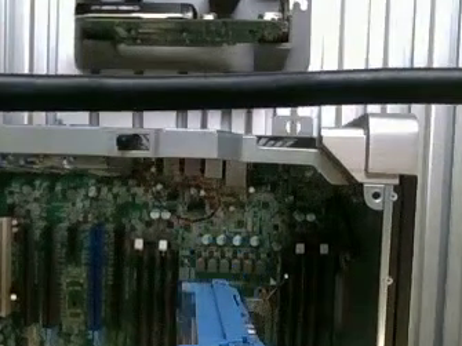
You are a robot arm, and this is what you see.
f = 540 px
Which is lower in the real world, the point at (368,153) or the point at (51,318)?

The point at (51,318) is lower.

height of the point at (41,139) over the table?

Its height is 167 mm.

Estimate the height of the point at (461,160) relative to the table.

It's 0 mm up.

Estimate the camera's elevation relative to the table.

The camera is at 492 mm.

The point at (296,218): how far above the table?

It's 21 mm up.

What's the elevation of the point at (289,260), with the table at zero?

Its height is 17 mm.

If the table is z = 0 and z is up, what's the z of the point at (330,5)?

It's 0 mm up.

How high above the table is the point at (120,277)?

It's 19 mm up.

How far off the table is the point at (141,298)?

It's 19 mm up.

